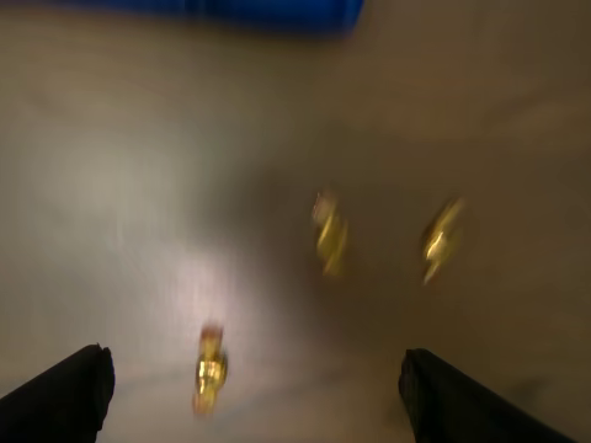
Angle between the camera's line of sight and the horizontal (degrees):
80
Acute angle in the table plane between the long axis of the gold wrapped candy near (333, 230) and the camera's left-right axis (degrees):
85
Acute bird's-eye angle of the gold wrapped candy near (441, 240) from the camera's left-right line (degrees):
77
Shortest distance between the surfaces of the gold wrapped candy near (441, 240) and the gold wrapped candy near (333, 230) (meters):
0.06
